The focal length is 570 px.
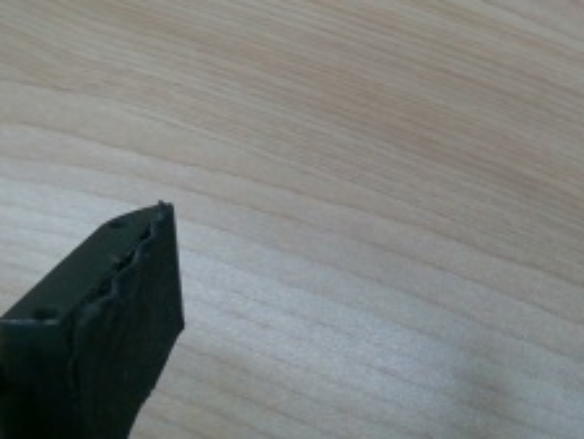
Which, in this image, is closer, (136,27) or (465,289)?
(465,289)

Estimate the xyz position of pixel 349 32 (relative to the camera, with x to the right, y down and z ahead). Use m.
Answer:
(0.018, -0.059, 0.174)

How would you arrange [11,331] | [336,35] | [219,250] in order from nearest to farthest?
[11,331] → [219,250] → [336,35]

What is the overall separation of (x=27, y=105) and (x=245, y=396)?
0.10 meters

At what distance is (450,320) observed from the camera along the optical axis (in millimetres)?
135

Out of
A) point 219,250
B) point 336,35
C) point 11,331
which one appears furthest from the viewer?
point 336,35

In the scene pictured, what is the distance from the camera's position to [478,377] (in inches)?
5.07

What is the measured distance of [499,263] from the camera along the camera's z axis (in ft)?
0.46

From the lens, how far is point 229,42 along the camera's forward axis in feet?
0.57

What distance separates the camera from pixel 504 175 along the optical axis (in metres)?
0.15

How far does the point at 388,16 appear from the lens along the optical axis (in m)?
0.18

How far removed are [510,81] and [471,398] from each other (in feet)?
0.31

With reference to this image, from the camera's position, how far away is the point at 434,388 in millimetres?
128

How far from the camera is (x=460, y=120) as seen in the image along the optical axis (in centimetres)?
15.9

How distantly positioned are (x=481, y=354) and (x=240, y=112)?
92mm

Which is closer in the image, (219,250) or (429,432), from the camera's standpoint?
(429,432)

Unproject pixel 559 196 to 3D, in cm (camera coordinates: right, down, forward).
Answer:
(7.3, -0.6, 14.7)

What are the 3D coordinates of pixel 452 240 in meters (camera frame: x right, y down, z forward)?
(0.042, 0.005, 0.144)

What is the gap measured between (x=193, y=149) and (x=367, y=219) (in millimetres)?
52

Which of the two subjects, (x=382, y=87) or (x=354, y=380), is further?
(x=382, y=87)

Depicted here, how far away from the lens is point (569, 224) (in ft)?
0.47

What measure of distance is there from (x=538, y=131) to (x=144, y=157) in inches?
4.40

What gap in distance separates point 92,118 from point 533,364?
0.441 ft
